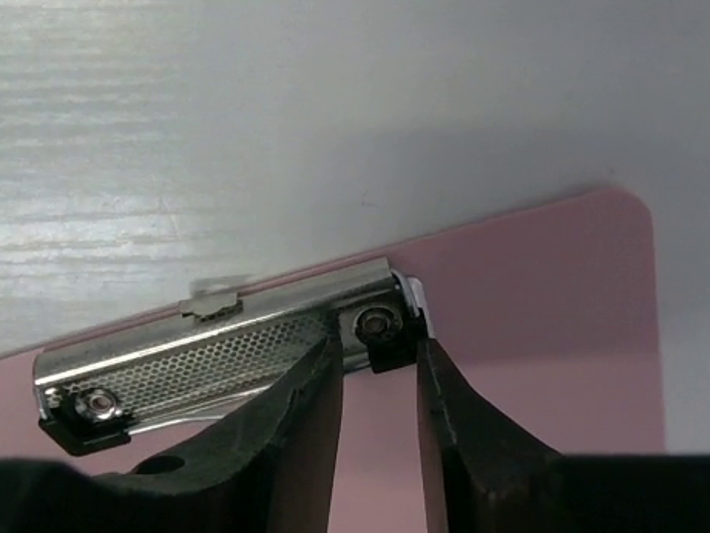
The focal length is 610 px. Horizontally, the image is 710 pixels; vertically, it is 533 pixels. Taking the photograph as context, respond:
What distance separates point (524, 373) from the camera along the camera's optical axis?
0.165 metres

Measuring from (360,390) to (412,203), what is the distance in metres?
0.053

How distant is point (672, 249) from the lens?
0.152 m

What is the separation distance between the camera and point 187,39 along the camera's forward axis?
0.125m

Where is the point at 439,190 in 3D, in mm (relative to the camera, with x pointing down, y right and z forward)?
(-18, 20, 142)

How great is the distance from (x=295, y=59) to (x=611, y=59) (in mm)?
69

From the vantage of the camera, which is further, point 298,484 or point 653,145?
point 653,145

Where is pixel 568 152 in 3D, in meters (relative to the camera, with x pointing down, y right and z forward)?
(-0.027, 0.050, 0.139)

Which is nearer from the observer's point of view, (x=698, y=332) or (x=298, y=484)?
(x=298, y=484)

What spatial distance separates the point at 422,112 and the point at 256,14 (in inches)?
1.56

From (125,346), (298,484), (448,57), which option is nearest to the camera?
(298,484)

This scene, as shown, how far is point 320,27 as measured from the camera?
126 millimetres

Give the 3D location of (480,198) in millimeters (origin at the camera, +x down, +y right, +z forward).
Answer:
(-16, 30, 143)

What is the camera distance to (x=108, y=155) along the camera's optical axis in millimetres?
134

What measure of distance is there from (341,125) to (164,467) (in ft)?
0.276

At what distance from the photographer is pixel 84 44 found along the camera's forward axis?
0.410 feet

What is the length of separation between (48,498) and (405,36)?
113 mm

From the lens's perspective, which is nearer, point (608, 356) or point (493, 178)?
point (493, 178)

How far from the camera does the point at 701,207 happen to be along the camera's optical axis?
147 millimetres

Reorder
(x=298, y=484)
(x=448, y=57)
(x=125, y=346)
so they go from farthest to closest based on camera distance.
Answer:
(x=125, y=346), (x=448, y=57), (x=298, y=484)

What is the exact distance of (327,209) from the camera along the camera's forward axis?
0.466 feet

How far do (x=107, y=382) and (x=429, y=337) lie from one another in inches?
3.12

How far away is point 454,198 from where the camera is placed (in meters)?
0.143
